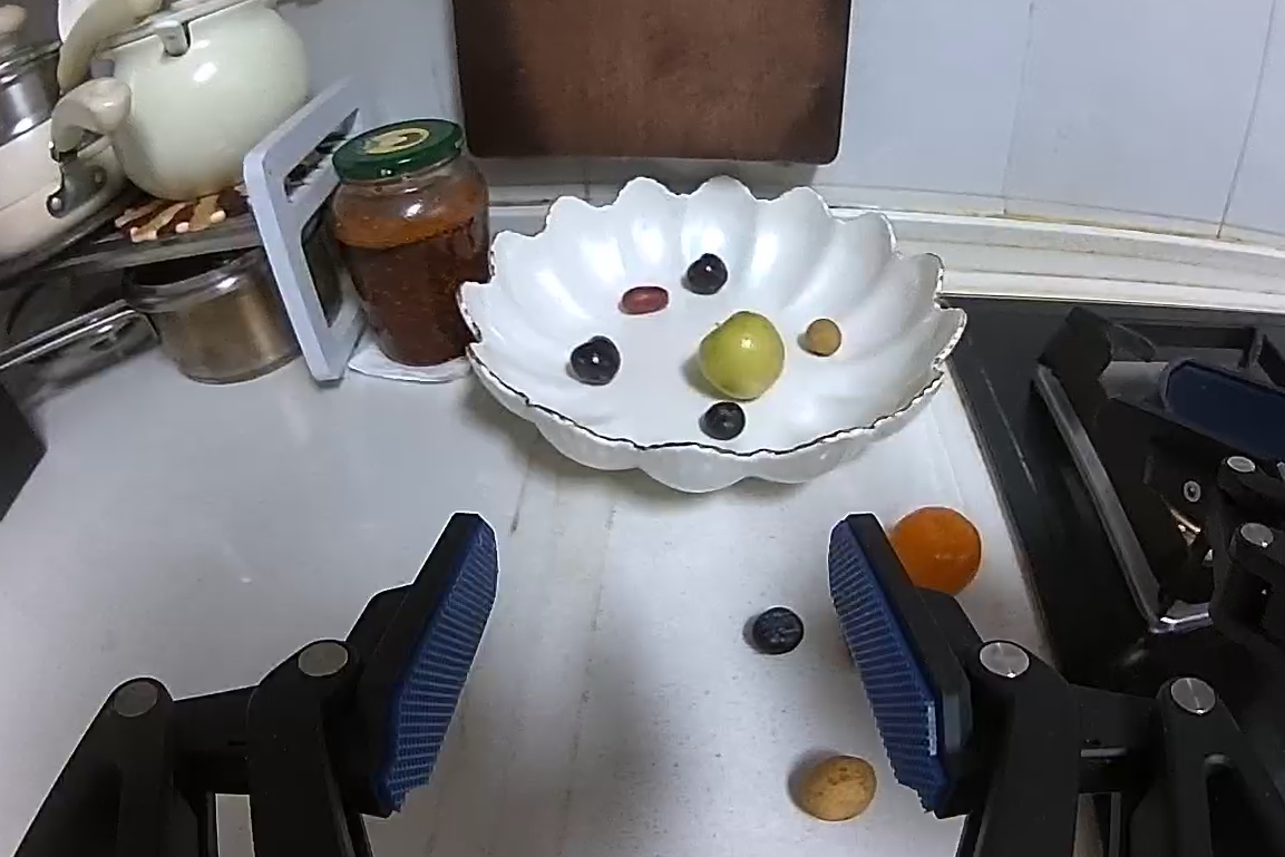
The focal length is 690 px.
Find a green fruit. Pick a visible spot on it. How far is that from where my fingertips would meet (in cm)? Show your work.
Where the fingertips would meet: pixel (660, 528), depth ≈ 13.1 cm
Green fruit: pixel (741, 354), depth ≈ 37.0 cm
Ahead = object depth − fingertip depth = 37.0 − 13.1 = 23.9 cm
Right of the fingertips ≈ 4.3 cm
Down from the fingertips ≈ -3.2 cm
Total distance = √(ahead² + right² + down²) = √(23.9² + 4.3² + (-3.2)²) = 24.5 cm
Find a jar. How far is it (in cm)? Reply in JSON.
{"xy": [410, 246], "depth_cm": 38.0}
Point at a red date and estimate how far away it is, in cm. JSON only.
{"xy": [642, 301], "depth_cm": 46.2}
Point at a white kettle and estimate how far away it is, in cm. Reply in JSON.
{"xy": [207, 84], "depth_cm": 33.5}
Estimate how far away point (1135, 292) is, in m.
0.50
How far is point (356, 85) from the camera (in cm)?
44.5
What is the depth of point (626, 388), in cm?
40.7
